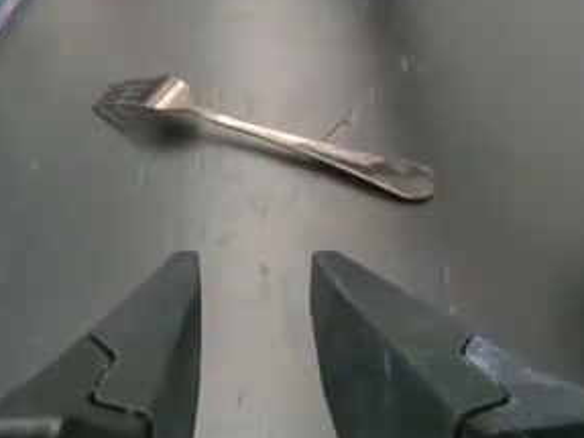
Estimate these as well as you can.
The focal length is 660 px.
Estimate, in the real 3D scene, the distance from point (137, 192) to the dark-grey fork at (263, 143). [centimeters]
6 cm
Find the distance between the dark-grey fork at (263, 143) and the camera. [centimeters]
29 cm
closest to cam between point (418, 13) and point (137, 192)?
point (137, 192)
